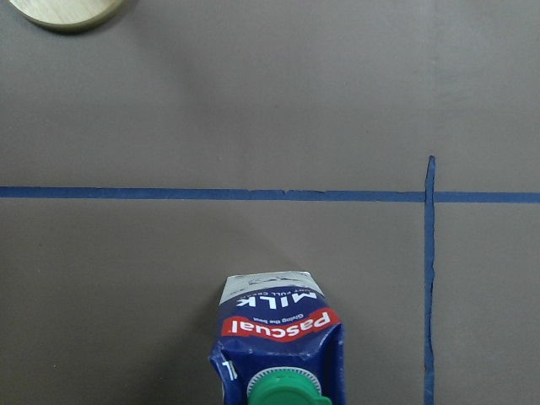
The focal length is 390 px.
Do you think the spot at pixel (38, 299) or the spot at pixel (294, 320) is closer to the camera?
The spot at pixel (294, 320).

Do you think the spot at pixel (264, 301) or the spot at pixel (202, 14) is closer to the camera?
The spot at pixel (264, 301).

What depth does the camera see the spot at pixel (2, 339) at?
0.344 m.

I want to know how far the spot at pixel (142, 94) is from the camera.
0.350 m.

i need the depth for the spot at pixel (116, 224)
0.349 m.

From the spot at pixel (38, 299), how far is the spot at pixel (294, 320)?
0.263 m.

